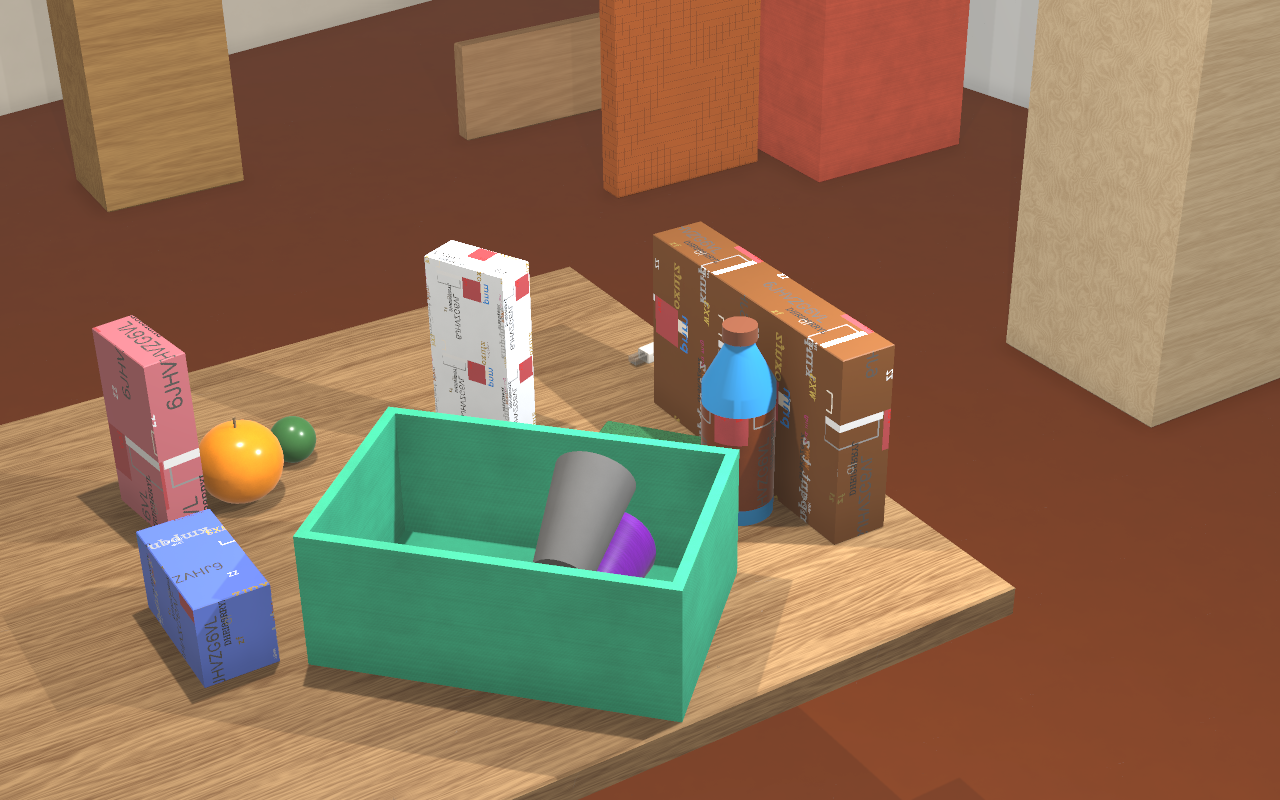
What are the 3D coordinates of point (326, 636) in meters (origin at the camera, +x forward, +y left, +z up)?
(1.469, 0.242, -0.182)

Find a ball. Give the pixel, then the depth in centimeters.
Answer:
(295, 438), 172.3 centimeters

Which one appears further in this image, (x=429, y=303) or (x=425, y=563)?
(x=429, y=303)

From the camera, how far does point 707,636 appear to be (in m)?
1.49

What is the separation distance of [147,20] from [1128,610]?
7.533 ft

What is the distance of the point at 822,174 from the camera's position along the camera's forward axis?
4.07m

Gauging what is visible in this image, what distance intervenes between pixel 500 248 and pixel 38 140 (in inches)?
48.98

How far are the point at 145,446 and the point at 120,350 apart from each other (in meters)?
0.09

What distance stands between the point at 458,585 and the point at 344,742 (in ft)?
0.47

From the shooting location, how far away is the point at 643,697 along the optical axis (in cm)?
142.0

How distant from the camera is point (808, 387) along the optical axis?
1.59m

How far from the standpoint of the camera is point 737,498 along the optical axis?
154.9cm

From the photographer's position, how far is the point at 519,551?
5.298 feet

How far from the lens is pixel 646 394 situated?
1852 mm

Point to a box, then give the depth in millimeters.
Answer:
[150, 421], 1578 millimeters

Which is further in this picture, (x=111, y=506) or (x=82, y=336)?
(x=82, y=336)

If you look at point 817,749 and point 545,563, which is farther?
point 817,749

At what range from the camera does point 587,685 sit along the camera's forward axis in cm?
142.8

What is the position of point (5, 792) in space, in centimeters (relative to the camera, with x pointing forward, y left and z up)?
(136.2, 45.4, -28.1)
